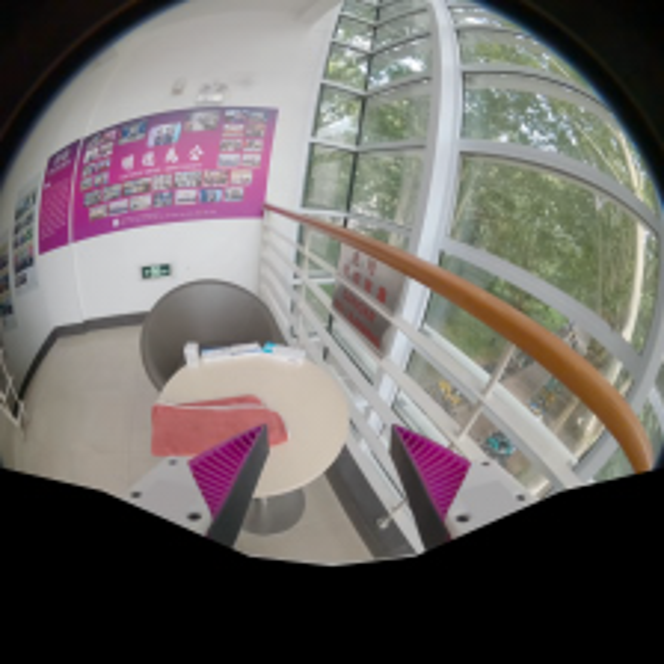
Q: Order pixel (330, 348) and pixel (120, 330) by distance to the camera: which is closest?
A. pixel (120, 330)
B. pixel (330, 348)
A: B. pixel (330, 348)
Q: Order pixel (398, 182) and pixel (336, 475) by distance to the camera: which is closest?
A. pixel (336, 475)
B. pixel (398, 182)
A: A. pixel (336, 475)
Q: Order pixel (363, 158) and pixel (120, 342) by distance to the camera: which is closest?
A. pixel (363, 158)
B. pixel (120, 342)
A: B. pixel (120, 342)
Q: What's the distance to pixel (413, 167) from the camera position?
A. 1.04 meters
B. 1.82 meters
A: B. 1.82 meters
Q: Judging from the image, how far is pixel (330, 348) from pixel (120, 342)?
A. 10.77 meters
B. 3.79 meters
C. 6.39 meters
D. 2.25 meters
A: D. 2.25 meters
